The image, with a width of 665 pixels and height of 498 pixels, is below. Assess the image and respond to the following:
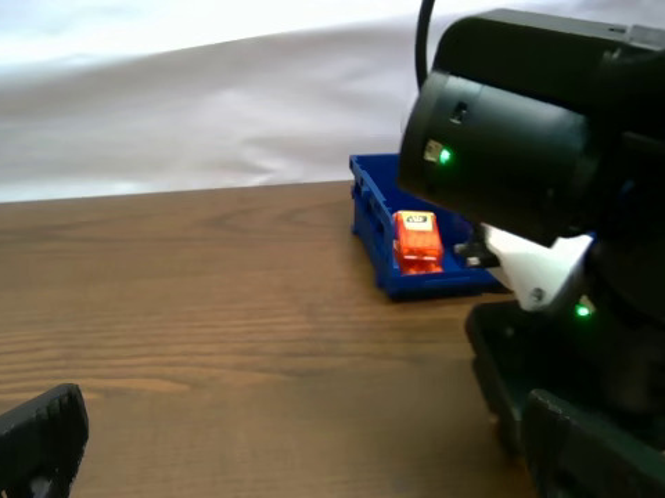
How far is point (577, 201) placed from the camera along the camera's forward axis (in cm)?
14.0

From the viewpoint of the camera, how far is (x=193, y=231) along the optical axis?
0.512 m

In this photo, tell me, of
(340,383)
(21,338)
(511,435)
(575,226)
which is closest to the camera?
(575,226)

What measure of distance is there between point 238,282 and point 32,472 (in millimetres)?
351

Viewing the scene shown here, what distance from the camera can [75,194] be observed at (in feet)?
1.930

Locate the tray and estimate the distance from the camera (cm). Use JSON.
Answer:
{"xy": [376, 220], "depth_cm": 42.4}

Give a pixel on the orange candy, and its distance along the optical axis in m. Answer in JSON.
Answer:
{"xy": [417, 238], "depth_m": 0.417}

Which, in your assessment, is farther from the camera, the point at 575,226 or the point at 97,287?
the point at 97,287

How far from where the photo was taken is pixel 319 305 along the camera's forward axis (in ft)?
1.319

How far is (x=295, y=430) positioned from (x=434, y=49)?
0.476 metres

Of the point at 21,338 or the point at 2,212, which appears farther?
the point at 2,212

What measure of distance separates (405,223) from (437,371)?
0.148m

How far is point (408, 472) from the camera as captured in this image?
10.54 inches

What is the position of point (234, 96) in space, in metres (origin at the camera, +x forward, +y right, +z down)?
(0.553, -0.123, -0.191)

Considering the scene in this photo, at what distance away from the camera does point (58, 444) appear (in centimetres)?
8.5

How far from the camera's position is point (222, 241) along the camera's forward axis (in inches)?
19.44

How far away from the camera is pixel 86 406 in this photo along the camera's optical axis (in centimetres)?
29.7

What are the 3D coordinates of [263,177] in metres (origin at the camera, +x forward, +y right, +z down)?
(0.617, -0.096, -0.099)

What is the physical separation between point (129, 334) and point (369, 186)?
0.816 ft
